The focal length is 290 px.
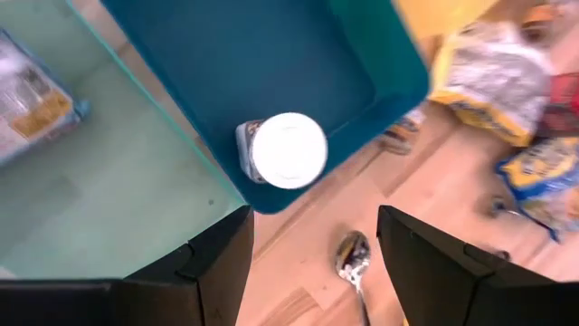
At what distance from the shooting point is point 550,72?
0.293m

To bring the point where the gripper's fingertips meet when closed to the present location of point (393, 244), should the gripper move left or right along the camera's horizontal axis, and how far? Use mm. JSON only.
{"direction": "right", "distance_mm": 22}

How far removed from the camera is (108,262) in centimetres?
24.9

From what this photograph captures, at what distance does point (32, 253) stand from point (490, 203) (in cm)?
47.2

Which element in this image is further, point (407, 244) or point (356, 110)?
point (356, 110)

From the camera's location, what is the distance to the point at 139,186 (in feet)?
0.824

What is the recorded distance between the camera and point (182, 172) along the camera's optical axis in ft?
0.852

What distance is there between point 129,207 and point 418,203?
0.293 meters

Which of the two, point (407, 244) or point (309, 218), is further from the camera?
point (309, 218)

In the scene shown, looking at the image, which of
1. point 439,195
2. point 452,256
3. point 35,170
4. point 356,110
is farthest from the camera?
point 439,195

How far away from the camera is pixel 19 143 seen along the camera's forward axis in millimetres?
199

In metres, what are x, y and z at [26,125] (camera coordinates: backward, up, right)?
(-0.197, 0.027, -0.180)

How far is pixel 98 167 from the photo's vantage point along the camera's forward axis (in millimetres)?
241

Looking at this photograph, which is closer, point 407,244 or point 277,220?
point 407,244

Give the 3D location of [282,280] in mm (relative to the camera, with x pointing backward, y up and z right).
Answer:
(-293, -114, -9)

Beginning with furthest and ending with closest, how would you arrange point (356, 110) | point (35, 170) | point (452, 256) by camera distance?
1. point (356, 110)
2. point (35, 170)
3. point (452, 256)

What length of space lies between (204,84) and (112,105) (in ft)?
0.252

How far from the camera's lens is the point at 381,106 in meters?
0.288

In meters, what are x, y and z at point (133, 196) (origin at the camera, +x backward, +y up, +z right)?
(-0.250, -0.027, -0.136)

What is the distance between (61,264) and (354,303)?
0.913ft

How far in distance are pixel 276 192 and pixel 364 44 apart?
0.168 m

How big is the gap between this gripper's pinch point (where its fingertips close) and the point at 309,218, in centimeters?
19.0

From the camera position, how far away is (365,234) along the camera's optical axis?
12.39 inches

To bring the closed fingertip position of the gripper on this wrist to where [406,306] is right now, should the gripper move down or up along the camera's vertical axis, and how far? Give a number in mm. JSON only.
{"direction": "down", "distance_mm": 22}

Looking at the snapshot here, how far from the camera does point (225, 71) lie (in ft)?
0.858

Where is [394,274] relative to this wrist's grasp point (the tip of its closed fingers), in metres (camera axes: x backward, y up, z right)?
(0.017, -0.015, 0.023)

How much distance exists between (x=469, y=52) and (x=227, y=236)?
0.320m
